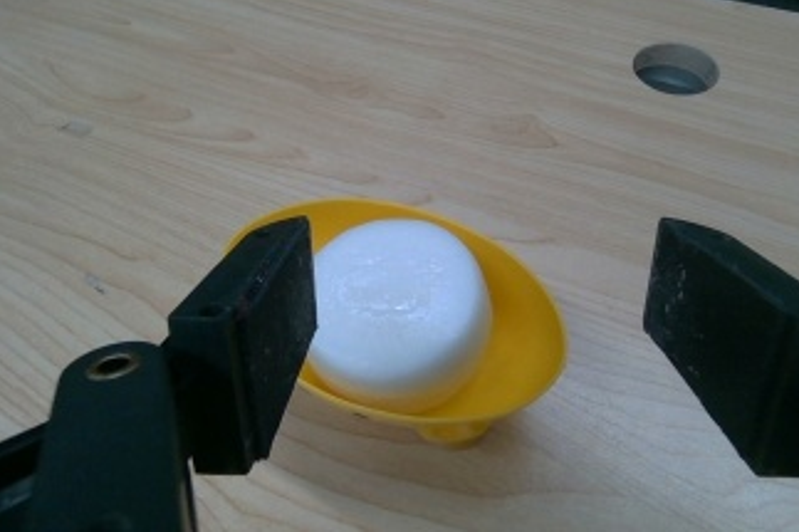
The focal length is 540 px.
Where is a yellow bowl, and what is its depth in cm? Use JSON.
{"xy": [523, 362], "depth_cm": 17.9}
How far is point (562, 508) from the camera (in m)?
0.192
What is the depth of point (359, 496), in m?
0.198
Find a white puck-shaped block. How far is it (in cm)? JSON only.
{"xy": [399, 280], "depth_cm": 17.8}
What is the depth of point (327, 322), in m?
0.170
